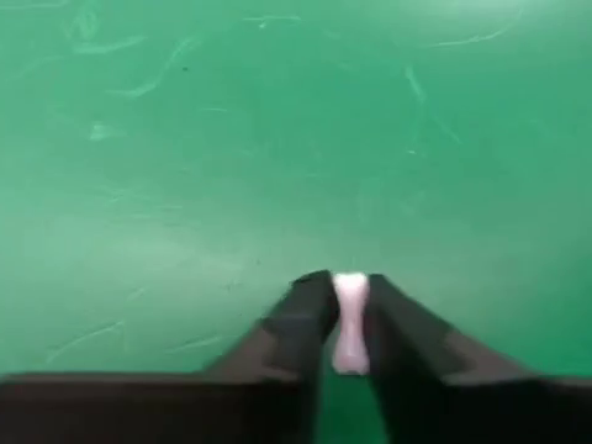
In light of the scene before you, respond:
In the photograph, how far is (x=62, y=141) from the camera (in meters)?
0.101

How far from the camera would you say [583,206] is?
10.8 cm

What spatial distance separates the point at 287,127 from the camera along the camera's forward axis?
0.108 m

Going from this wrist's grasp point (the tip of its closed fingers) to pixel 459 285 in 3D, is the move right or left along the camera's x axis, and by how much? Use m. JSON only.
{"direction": "right", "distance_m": 0.028}

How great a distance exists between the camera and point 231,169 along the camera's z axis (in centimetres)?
10.3

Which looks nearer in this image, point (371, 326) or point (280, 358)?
point (280, 358)

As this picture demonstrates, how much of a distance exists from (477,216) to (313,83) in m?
0.058

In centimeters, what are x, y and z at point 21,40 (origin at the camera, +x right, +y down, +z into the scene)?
(-7.4, -4.9, 10.8)

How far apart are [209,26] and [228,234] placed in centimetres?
6.2

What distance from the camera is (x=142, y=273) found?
94mm

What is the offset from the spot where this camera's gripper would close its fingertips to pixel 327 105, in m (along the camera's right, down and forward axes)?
(-0.004, -0.051, 0.002)

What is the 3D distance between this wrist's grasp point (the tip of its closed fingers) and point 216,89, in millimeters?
65

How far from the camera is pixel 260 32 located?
116 millimetres

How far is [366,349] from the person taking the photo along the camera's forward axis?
0.093 meters

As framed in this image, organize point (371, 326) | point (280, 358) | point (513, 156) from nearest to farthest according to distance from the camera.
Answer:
1. point (280, 358)
2. point (371, 326)
3. point (513, 156)

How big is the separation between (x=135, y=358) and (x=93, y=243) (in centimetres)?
2.8

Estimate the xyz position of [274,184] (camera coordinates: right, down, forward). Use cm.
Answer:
(-0.5, -1.0, 10.3)

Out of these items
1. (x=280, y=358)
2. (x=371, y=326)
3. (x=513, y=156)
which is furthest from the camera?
(x=513, y=156)

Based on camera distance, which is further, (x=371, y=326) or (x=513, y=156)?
(x=513, y=156)

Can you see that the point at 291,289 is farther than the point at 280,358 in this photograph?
Yes

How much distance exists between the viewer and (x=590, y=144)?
0.114m

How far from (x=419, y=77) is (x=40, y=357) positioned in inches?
4.71

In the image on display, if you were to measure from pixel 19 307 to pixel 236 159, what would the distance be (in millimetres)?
60

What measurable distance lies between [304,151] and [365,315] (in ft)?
0.147

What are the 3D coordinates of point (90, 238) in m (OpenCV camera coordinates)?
(-0.048, 0.004, 0.095)

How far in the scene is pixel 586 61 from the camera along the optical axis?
0.123m
